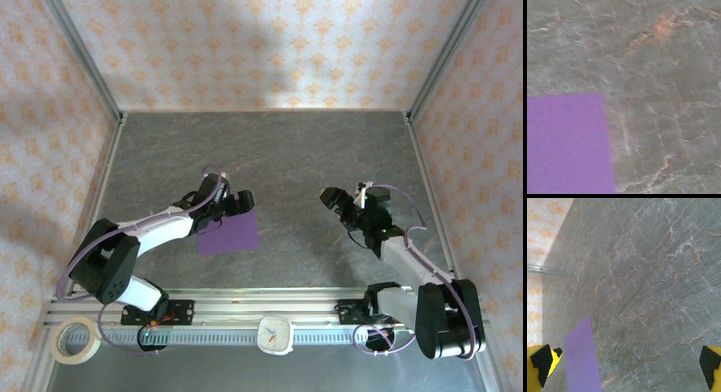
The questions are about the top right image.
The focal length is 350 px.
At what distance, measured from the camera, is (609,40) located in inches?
7.24

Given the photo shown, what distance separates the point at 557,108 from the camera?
0.525 feet

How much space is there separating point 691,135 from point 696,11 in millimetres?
76

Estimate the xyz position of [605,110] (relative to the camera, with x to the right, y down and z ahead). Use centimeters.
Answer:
(-0.9, 0.7, 17.4)

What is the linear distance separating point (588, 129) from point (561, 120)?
1.4 cm

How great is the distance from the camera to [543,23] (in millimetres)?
165

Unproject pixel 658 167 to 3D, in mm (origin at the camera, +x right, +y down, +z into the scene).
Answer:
(18, 37, 185)

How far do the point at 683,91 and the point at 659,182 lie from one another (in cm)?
5.5

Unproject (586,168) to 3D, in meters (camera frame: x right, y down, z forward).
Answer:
(-0.017, 0.033, 0.162)

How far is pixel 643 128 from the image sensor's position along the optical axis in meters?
0.185

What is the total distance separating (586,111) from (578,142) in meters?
0.015

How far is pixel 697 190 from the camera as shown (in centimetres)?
19.7

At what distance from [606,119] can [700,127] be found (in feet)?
0.204

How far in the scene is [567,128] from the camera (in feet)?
0.526

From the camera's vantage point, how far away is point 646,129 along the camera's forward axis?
186mm

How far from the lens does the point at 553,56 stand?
16.4 cm

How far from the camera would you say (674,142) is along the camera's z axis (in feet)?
0.638
